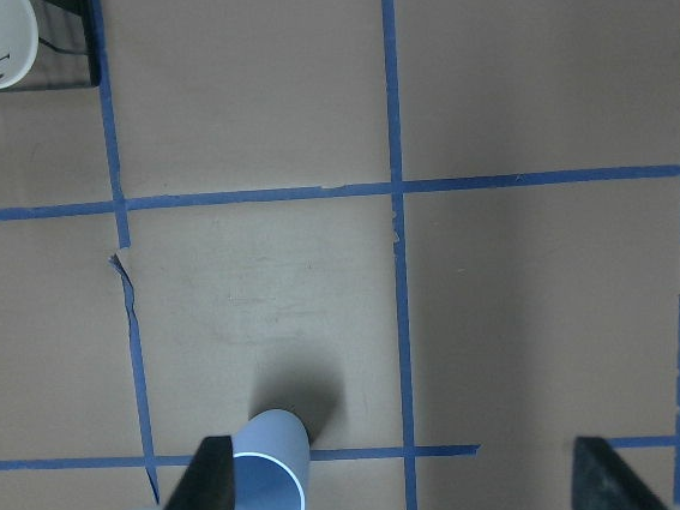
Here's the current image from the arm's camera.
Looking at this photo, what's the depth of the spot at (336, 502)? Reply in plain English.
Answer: Looks like 51.5 centimeters.
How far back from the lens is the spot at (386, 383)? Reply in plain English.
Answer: Approximately 49.5 centimeters.
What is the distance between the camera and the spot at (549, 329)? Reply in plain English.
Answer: About 47.8 centimeters.
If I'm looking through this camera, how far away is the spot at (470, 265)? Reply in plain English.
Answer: Estimated at 47.4 centimeters.
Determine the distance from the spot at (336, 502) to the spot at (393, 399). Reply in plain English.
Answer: It's about 11.3 centimeters.
